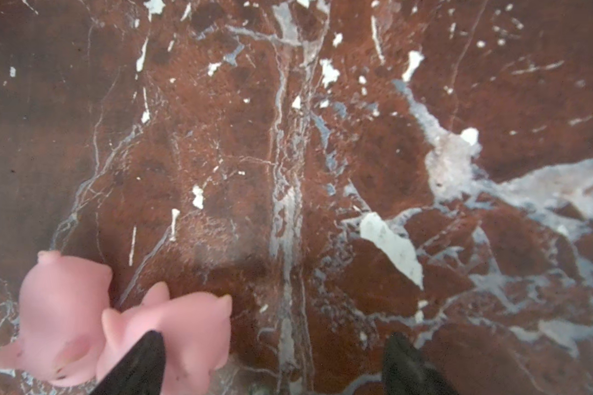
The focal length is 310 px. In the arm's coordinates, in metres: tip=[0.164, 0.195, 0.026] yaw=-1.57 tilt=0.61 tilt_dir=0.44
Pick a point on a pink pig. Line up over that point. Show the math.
Pink pig: pixel (56, 349)
Spot straight below the gripper: (281, 320)
Offset right in the picture ≈ -0.077 m
Offset up in the picture ≈ -0.008 m
Picture right, in the arm's axes = (cos(yaw), sin(yaw)) = (cos(-1.57), sin(-1.57)) = (0.001, -1.000)
Picture up, in the arm's axes = (-sin(yaw), cos(yaw)) = (1.000, 0.001)
Move = offset right × picture right + offset up × picture up = -0.077 × (0.001, -1.000) + (-0.008) × (1.000, 0.001) = (-0.008, 0.077) m
New position = tip + move = (0.164, 0.195) + (-0.008, 0.077) = (0.156, 0.272) m
Length of the move = √((-0.008)² + 0.077²) = 0.077 m
Lined up to begin with (within 0.02 m)? 0.077 ≥ 0.02, so no
